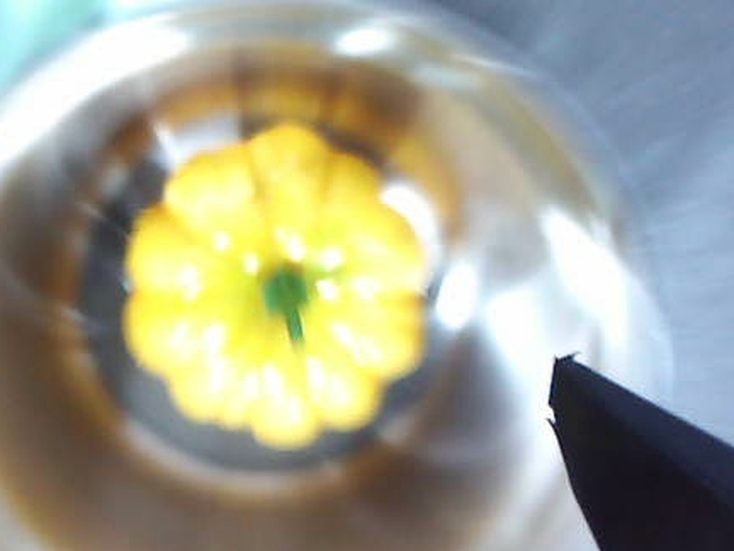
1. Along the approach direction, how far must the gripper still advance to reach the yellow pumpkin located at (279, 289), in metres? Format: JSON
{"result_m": 0.064}
